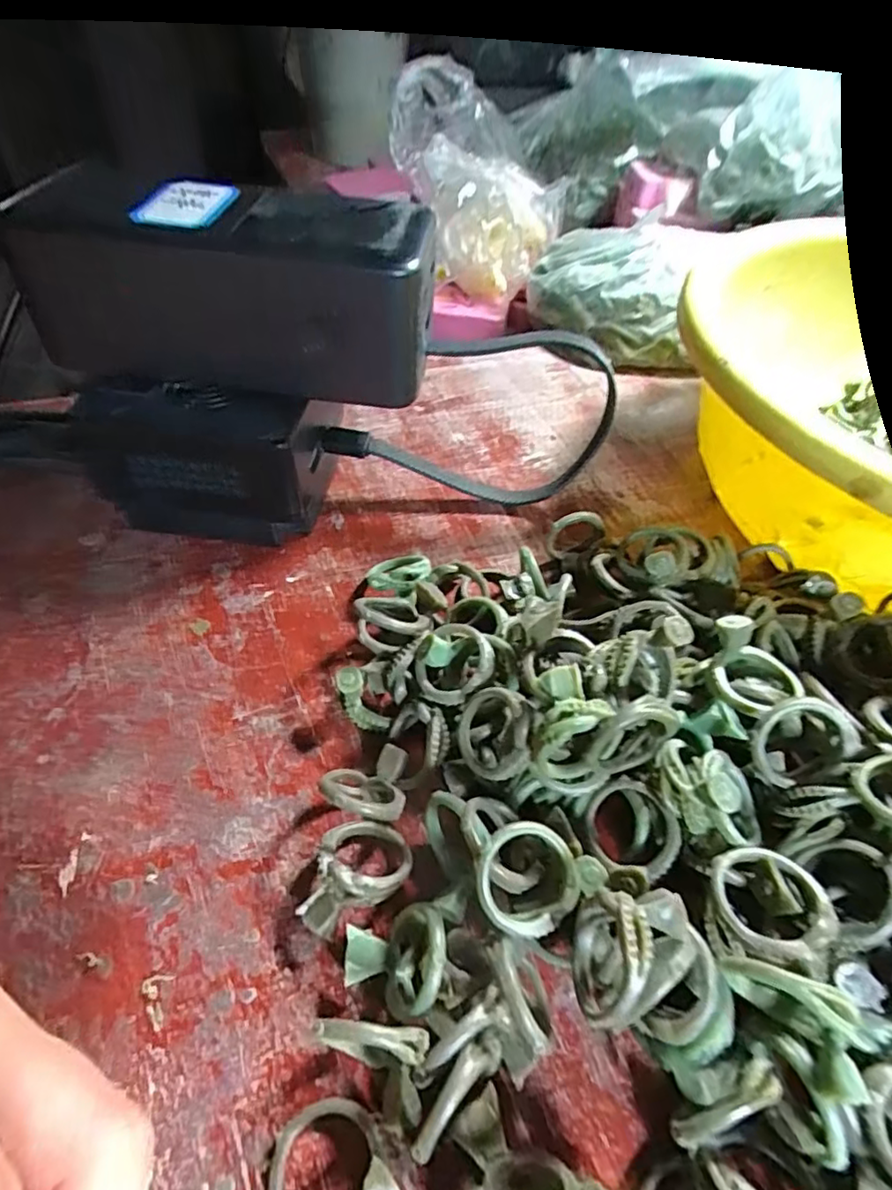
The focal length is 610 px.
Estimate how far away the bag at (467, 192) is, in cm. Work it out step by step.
Endpoints: (395, 85), (541, 256)
Actual span ≈ 13.3 cm
Span in the image = √((541 − 395)² + (256 − 85)²) = 225 px
Depth = focal length × actual span ÷ span in the image = 610 × 13.3 ÷ 225 = 36.1 cm
